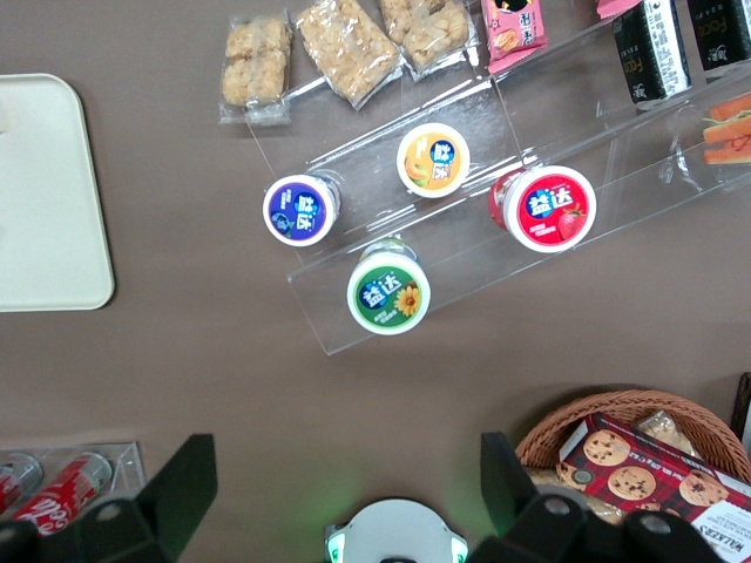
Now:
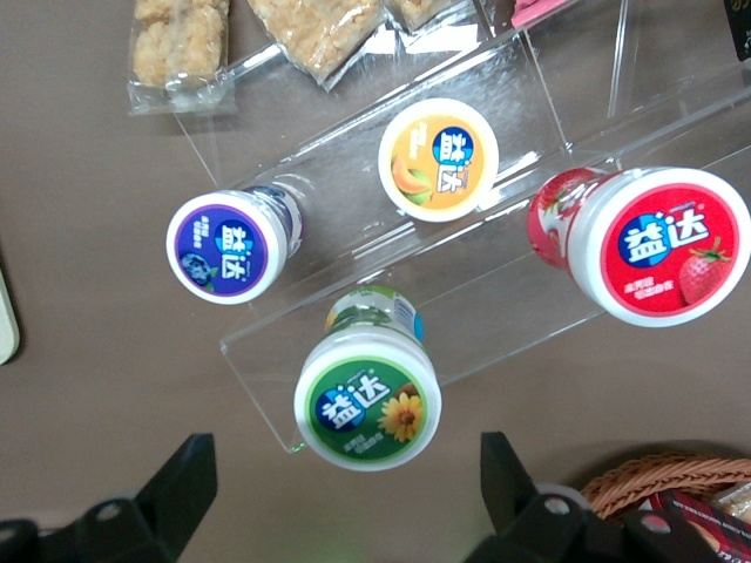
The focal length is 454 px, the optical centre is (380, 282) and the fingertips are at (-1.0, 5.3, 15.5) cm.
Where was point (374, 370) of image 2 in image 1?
[393, 272]
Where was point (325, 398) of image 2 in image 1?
[365, 288]
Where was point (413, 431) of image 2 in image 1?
[414, 309]
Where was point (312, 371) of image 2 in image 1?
[358, 272]
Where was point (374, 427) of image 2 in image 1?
[392, 306]
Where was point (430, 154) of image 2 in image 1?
[428, 156]
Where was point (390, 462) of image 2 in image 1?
[399, 328]
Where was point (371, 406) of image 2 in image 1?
[391, 293]
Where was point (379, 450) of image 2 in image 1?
[394, 321]
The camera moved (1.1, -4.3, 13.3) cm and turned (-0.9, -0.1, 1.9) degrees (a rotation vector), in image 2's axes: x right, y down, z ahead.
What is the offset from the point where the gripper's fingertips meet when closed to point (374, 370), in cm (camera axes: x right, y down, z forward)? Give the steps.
In image 1: (393, 272)
Lens distortion: small
Without the rotation = (393, 272) rotated by (0.9, 0.1, -1.9) degrees = (393, 264)
Parallax in y = 264 - 370 = -106 px
Pixels from centre = 264 - 282 = -18 px
Depth = (focal length * move down - pixels from centre * move ahead) / parallax = (454 * (-4.3) - (-18) * 13.3) / (-106) = (-1952.2 - (-239.4)) / (-106) = -1712.8 / (-106) = 16.2 cm
Right of the camera = (x - centre x) * depth / focal length = (374 - 380) * 16.2 / 454 = -0.2 cm
Down from the camera = (y - centre y) * depth / focal length = (370 - 282) * 16.2 / 454 = 3.1 cm
Offset = (right, down, depth) - fingertips = (-0.2, 3.1, 16.2) - (-1.0, 5.3, 15.5) = (0.8, -2.2, 0.7) cm
Is that point where the fingertips would close? no
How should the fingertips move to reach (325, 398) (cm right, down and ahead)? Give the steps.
In image 1: (365, 288)
Lens distortion: small
Without the rotation = (365, 288) rotated by (0.9, 0.1, -1.9) degrees = (366, 281)
Parallax in y = 281 - 398 = -117 px
Pixels from centre = 281 - 282 = -1 px
Depth = (focal length * move down - pixels from centre * move ahead) / parallax = (454 * (-4.3) - (-1) * 13.3) / (-117) = (-1952.2 - (-13.3)) / (-117) = -1938.9 / (-117) = 16.6 cm
Right of the camera = (x - centre x) * depth / focal length = (325 - 380) * 16.6 / 454 = -2.0 cm
Down from the camera = (y - centre y) * depth / focal length = (398 - 282) * 16.6 / 454 = 4.2 cm
Offset = (right, down, depth) - fingertips = (-2.0, 4.2, 16.6) - (-1.0, 5.3, 15.5) = (-1.0, -1.1, 1.1) cm
Is that point where the fingertips would close? maybe
